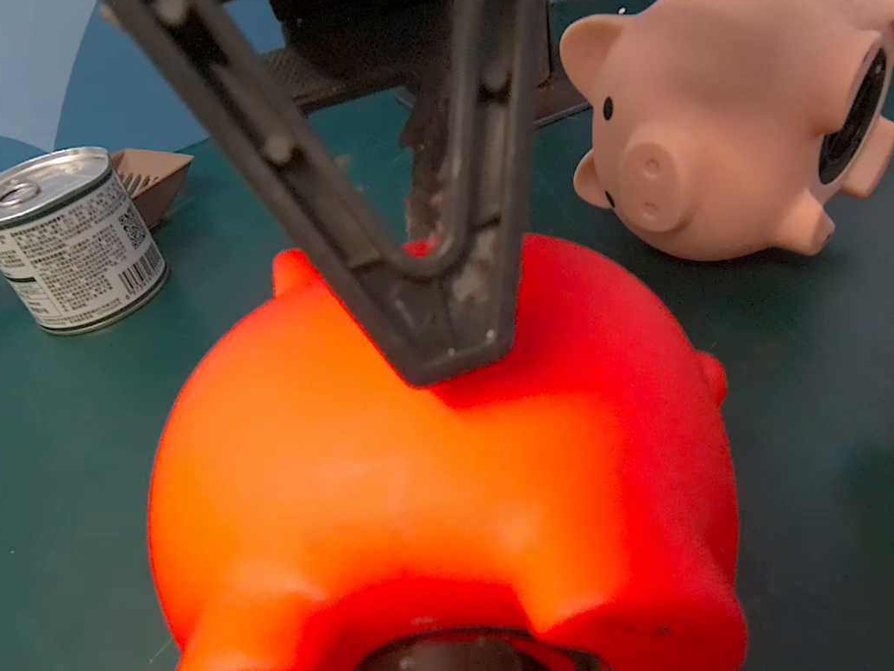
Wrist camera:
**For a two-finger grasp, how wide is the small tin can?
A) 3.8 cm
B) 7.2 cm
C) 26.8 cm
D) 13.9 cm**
B

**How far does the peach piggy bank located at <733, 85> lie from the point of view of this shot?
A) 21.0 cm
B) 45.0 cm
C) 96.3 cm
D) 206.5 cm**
A

